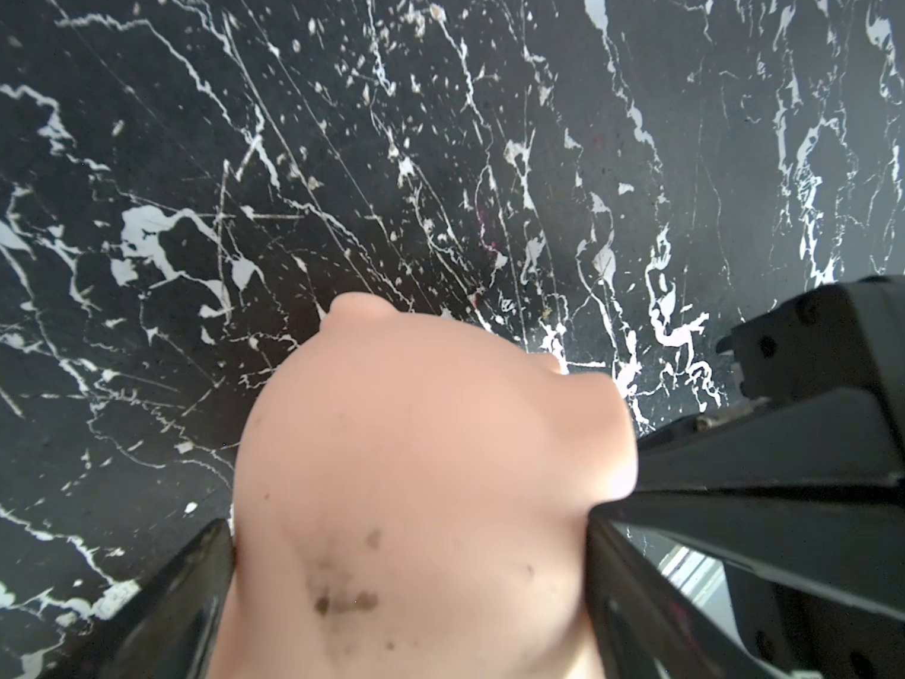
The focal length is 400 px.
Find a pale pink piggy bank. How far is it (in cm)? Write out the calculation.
Position in the image: (429, 460)
Edges: (235, 479), (584, 524)
Size in pixels = sqrt((584 - 235)^2 + (524 - 479)^2) = 352 px
Physical size ≈ 7.9 cm
Distance = focal length * physical size / size in pixels = 400 * 7.9 / 352 = 9.0 cm
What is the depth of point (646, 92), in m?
0.18
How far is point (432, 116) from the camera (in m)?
0.15
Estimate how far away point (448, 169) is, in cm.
15.4
